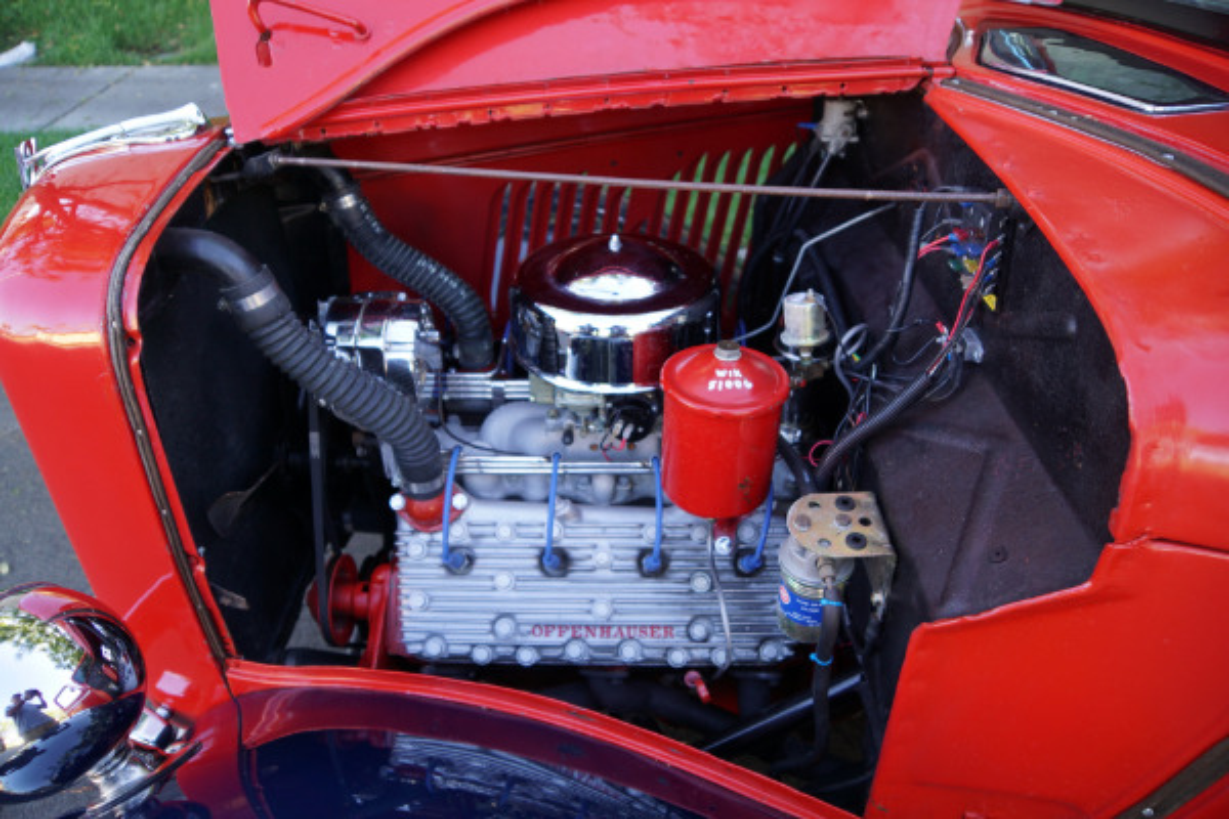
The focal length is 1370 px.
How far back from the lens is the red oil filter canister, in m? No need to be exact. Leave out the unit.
1.6
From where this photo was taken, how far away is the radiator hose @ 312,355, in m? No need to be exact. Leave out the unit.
1.7
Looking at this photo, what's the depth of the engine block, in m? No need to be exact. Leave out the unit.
1.9
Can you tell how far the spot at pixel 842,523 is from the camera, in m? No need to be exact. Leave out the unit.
1.6
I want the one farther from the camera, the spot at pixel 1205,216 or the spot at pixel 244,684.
spot at pixel 244,684
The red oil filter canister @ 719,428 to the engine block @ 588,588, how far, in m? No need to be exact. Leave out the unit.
0.4
